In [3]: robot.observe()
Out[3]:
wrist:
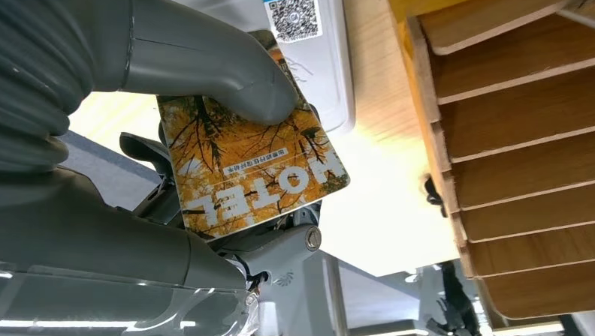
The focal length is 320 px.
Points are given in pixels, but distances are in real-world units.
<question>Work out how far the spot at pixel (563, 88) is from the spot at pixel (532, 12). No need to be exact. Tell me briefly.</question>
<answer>Around 5 centimeters.</answer>
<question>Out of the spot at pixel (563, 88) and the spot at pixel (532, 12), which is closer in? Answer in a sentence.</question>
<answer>It's the spot at pixel (532, 12).</answer>
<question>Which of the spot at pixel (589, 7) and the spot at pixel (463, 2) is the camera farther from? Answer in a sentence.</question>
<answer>It would be the spot at pixel (463, 2).</answer>
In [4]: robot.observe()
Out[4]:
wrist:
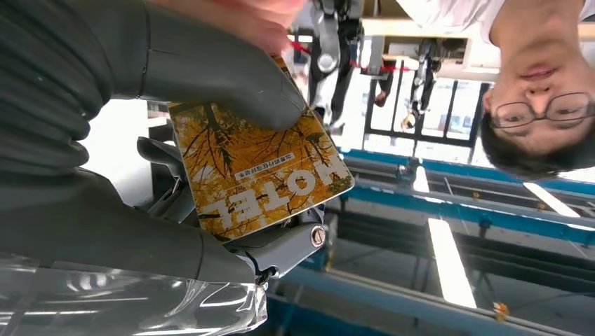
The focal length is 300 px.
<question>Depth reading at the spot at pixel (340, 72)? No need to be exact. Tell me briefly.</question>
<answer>Looks like 172 centimeters.</answer>
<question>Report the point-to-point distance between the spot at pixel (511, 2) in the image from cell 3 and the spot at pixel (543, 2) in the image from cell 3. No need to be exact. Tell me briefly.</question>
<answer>Roughly 1 centimeter.</answer>
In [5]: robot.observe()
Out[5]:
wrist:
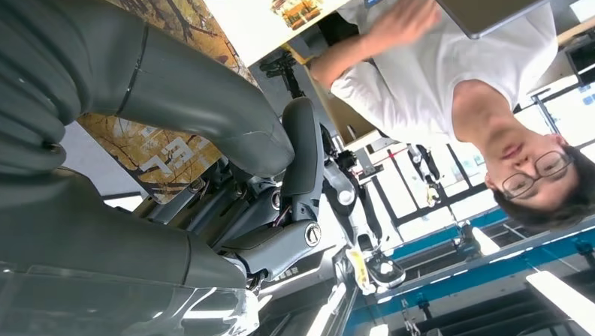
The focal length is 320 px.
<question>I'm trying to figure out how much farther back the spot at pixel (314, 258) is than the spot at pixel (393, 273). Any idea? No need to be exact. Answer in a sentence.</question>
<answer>The gap is 546 centimeters.</answer>
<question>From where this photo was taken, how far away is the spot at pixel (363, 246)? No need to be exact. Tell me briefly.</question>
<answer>Somewhere near 185 centimeters.</answer>
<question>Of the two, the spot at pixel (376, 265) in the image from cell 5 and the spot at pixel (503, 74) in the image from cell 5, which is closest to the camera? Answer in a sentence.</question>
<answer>The spot at pixel (503, 74) in the image from cell 5 is closest.</answer>
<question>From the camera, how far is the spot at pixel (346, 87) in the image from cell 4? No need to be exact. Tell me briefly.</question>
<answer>174 centimeters.</answer>
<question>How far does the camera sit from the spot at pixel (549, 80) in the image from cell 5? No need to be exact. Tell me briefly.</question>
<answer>Around 260 centimeters.</answer>
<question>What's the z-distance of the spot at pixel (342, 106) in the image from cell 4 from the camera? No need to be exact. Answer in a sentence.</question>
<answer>It's 176 centimeters away.</answer>
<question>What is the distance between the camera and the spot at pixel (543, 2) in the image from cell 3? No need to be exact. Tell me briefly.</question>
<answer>Looks like 11 centimeters.</answer>
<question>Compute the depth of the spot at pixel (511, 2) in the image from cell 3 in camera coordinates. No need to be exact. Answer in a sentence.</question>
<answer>The spot at pixel (511, 2) in the image from cell 3 sits about 11 centimeters away.</answer>
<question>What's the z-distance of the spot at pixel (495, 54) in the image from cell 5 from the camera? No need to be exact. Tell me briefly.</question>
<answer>Close to 75 centimeters.</answer>
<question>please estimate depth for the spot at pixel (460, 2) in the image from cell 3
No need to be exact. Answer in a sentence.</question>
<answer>It's roughly 12 centimeters from the lens.</answer>
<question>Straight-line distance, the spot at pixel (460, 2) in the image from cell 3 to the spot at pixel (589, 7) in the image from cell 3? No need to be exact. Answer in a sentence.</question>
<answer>It's about 4 centimeters.</answer>
